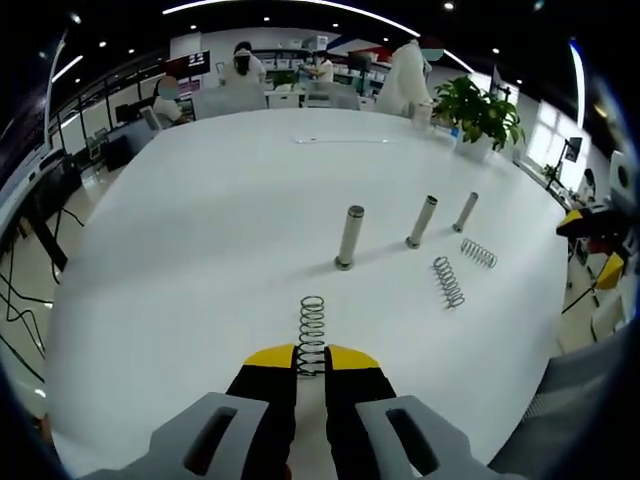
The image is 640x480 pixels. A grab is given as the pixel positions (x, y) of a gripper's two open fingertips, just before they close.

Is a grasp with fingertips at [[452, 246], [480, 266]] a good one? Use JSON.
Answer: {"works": false, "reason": "misses"}

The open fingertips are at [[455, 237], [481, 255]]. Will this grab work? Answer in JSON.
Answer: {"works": true}

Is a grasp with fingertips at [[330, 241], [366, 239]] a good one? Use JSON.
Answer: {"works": true}

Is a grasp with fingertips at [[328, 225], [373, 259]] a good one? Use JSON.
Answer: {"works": true}

